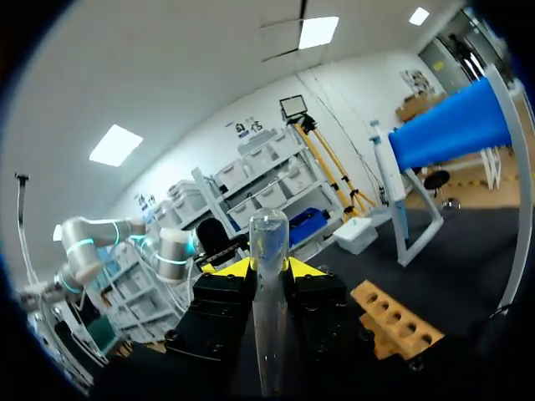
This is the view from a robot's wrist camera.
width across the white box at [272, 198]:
24cm
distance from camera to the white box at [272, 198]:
174cm
